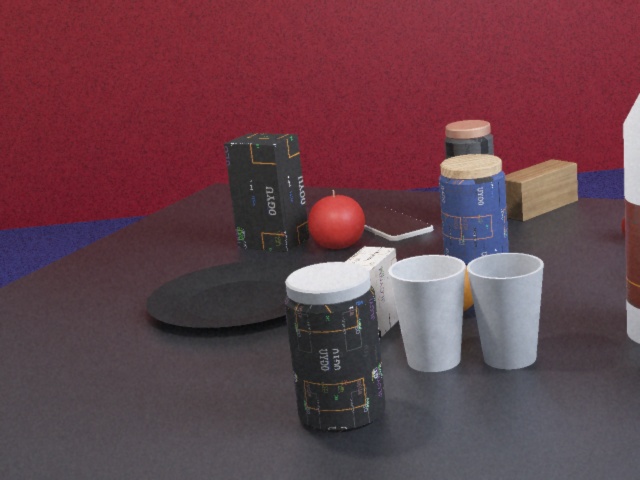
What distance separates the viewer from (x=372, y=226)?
160.3 centimetres

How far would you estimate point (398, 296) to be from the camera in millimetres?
1102

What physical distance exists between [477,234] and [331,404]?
0.47 meters

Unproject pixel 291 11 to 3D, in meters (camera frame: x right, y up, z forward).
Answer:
(-0.120, 0.964, 4.465)

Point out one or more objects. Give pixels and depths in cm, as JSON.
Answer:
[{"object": "block", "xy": [540, 189], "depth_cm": 158.3}]

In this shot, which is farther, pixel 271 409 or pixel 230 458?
pixel 271 409

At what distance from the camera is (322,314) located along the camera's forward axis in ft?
3.19

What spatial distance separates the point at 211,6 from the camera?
446.2 cm

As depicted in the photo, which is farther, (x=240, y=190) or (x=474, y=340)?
(x=240, y=190)

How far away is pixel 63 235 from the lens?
15.028 ft

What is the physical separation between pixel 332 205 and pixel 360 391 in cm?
54.5

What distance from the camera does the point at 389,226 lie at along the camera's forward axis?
1594 millimetres

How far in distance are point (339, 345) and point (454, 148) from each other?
2.065 feet

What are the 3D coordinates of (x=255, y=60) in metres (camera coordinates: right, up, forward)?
(-0.276, 0.768, 4.530)

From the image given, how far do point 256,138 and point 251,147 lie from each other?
36 mm

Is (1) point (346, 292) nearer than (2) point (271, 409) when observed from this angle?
Yes

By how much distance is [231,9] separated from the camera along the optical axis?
446.5 centimetres

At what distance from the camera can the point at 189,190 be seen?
470.9cm
